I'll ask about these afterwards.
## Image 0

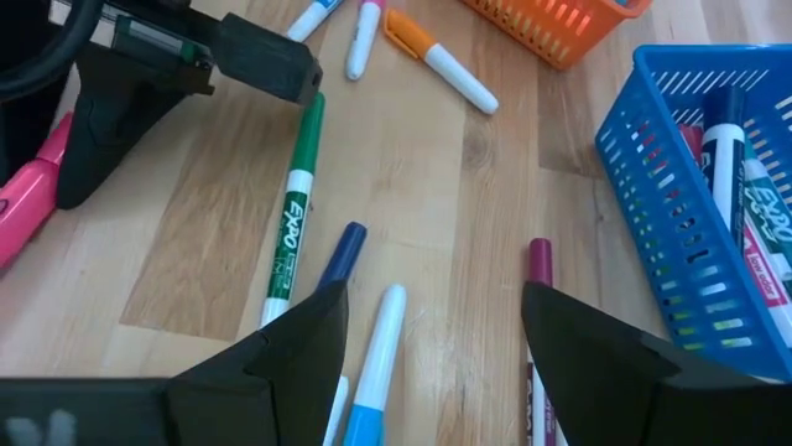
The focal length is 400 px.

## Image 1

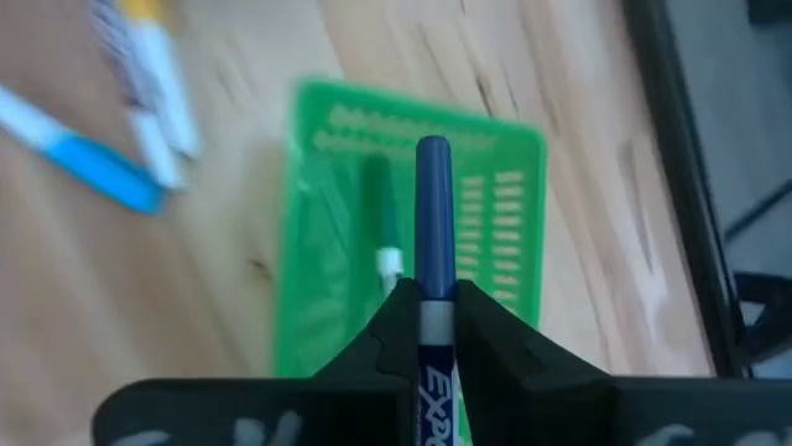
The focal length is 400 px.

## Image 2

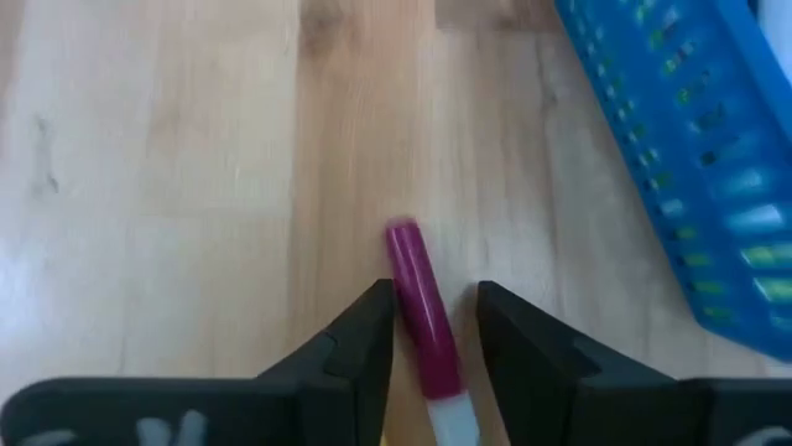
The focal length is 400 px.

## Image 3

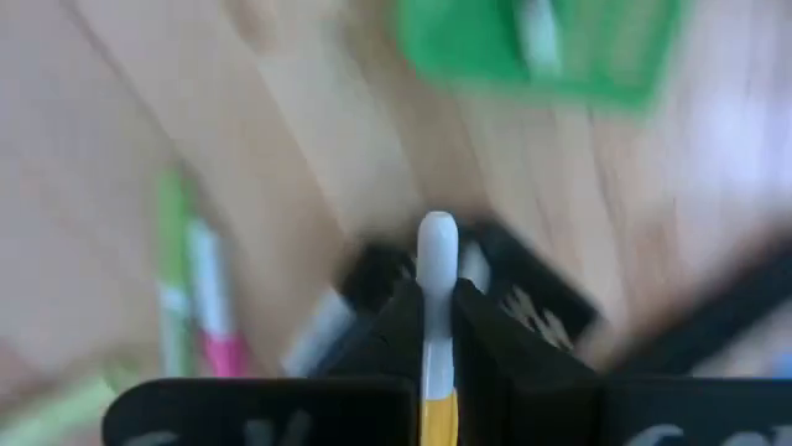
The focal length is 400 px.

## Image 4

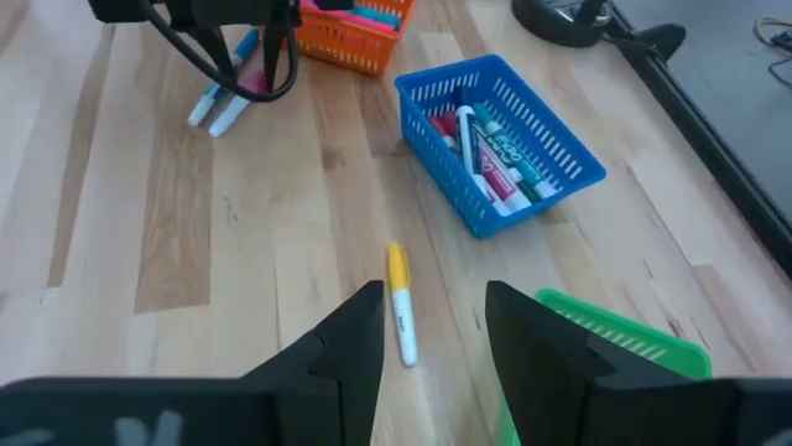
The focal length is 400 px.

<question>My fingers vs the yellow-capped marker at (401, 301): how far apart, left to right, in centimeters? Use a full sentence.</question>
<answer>The lateral offset of the yellow-capped marker at (401, 301) from the gripper fingertips is 1.0cm to the left.</answer>
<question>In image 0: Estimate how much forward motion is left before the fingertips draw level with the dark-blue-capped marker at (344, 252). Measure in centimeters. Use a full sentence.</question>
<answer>The approach depth from the fingertips to the dark-blue-capped marker at (344, 252) is about 6.5cm.</answer>
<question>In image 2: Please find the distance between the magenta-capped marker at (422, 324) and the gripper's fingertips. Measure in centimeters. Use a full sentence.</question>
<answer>The magenta-capped marker at (422, 324) is located 1.0cm from the end effector's fingertips.</answer>
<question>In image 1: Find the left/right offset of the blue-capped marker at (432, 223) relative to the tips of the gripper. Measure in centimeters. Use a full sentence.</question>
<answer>The sideways correction needed to align the end effector with the blue-capped marker at (432, 223) is 0.2cm to the left.</answer>
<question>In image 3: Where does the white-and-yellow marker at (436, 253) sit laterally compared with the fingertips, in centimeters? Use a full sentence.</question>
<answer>The lateral shift required before the jaws line up with the white-and-yellow marker at (436, 253) is 0.2cm to the left.</answer>
